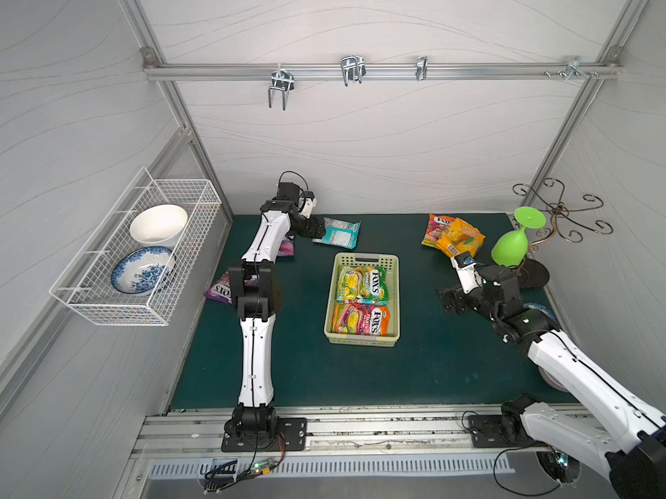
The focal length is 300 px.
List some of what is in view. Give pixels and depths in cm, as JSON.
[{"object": "lemon blackcurrant Fox's candy bag", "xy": [368, 319], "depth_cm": 92.5}, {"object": "aluminium top rail", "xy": [151, 70], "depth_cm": 78.3}, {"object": "metal hook", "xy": [355, 66], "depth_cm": 78.3}, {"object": "metal glass holder stand", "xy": [560, 212], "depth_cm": 81.7}, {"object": "small metal hook", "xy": [421, 73], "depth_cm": 80.2}, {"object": "white ceramic bowl", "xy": [156, 225], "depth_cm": 76.9}]
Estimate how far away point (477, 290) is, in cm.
70.2
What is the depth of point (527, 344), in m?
0.547
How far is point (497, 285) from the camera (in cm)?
60.2
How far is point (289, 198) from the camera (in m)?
0.853
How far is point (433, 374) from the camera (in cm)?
85.0
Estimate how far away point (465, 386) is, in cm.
83.5
